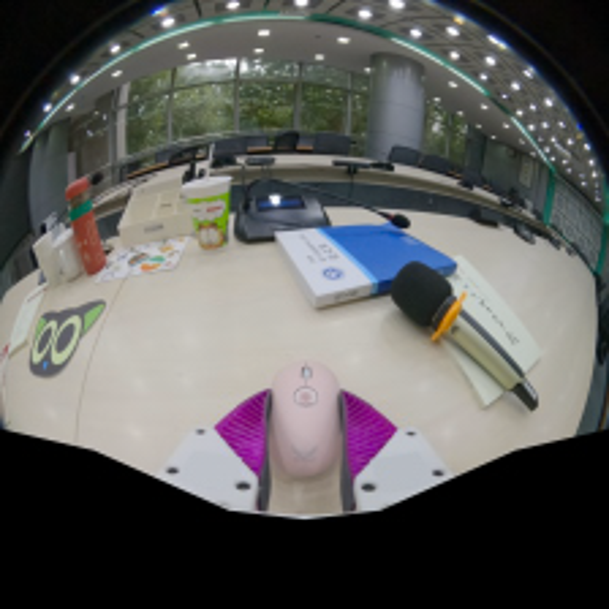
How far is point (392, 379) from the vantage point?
23.4cm

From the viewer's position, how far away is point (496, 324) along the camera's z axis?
28.5 cm

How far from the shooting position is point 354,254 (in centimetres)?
38.0

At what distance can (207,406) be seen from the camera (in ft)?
0.655

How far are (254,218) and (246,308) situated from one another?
234 millimetres

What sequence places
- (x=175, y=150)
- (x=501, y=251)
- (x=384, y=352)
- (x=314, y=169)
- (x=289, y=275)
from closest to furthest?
1. (x=384, y=352)
2. (x=289, y=275)
3. (x=501, y=251)
4. (x=314, y=169)
5. (x=175, y=150)

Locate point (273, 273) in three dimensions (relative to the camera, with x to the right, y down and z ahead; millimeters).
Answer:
(-50, -49, 375)

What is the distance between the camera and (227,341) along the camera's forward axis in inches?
10.39

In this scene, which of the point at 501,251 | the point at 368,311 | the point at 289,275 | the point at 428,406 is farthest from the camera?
the point at 501,251

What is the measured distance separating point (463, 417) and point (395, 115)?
4198 mm

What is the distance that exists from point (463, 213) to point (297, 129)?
382.6 centimetres

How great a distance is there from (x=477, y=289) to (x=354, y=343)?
10.98 inches

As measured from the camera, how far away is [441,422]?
0.190 meters

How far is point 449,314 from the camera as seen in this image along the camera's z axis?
232 millimetres

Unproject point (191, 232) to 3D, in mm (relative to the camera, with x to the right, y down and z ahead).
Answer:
(-257, -162, 480)

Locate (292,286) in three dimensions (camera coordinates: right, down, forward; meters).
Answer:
(-0.019, -0.025, 0.349)

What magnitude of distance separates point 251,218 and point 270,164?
1.110 meters

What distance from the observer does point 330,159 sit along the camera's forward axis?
5.795ft

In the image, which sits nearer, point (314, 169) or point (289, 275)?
point (289, 275)

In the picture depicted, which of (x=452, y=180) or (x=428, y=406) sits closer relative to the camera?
(x=428, y=406)

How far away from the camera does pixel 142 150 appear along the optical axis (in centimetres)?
311.0

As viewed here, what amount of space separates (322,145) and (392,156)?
3.552ft

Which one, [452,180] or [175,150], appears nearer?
[452,180]
